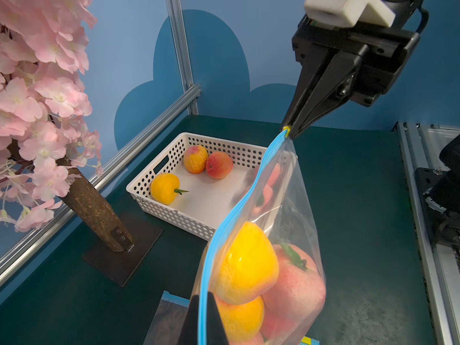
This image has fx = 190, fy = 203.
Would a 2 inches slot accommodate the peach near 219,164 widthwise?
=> no
